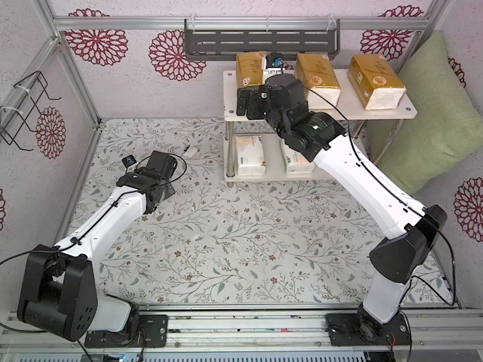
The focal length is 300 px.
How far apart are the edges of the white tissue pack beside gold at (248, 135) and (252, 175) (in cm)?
14.3
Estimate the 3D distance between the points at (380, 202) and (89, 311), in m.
0.485
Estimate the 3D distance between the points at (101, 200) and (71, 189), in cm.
16.8
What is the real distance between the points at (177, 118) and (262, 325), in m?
0.814
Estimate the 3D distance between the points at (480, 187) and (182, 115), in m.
1.006
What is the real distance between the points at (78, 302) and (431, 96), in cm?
93.5
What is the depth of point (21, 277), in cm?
43.1
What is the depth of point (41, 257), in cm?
42.9
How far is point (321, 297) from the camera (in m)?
0.811
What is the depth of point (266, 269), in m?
0.858
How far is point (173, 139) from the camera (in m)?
1.180
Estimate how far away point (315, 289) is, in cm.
82.3
